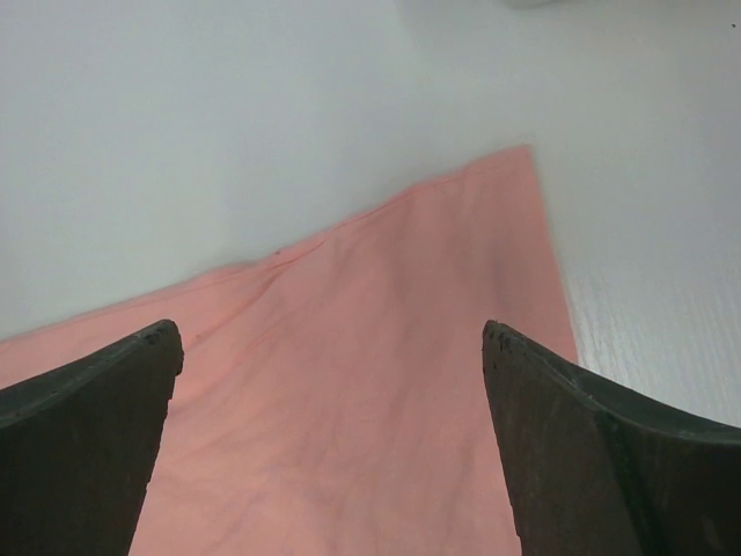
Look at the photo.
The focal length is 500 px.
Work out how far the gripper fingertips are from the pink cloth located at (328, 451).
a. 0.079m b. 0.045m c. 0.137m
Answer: c
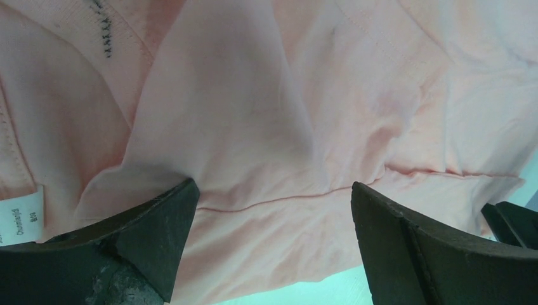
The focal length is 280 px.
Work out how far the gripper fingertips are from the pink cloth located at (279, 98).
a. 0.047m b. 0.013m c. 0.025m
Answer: a
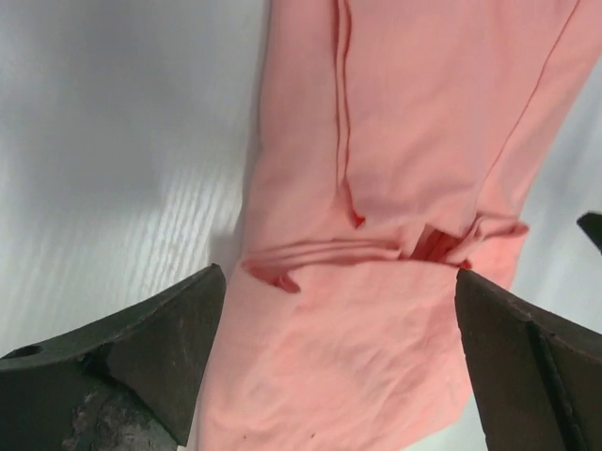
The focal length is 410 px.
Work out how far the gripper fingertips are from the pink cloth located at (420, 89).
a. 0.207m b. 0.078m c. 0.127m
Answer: c
